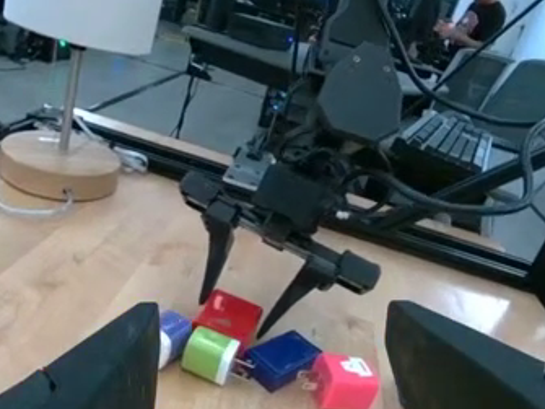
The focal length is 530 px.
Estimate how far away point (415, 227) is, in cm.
74.1
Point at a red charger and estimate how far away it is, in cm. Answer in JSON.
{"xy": [345, 382], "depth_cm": 37.8}
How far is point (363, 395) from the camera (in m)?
0.38
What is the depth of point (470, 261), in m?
0.69
